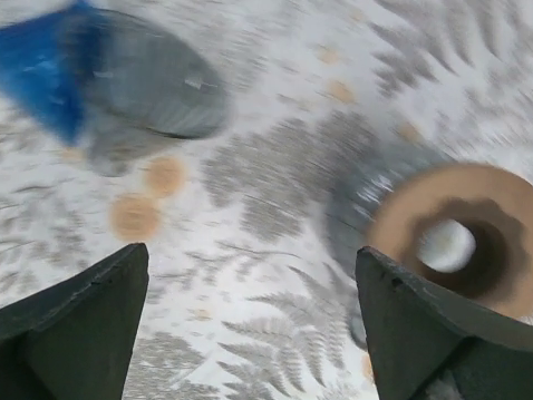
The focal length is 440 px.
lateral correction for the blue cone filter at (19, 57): left
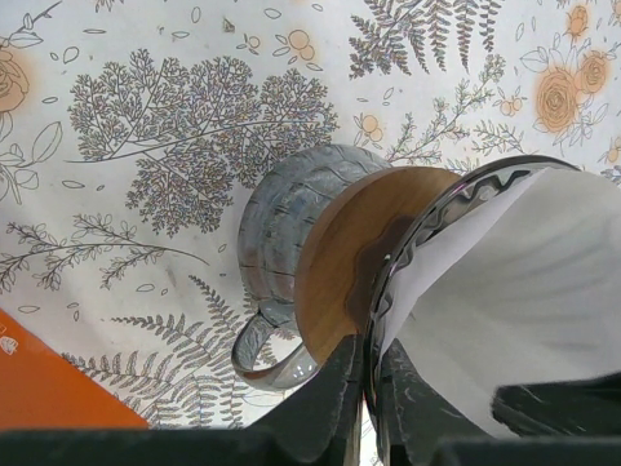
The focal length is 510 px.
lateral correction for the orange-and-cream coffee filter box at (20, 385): left
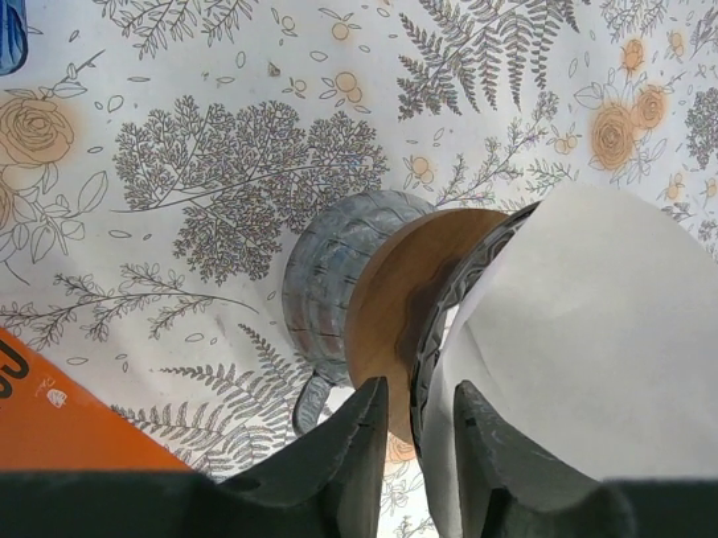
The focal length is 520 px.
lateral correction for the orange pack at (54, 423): left
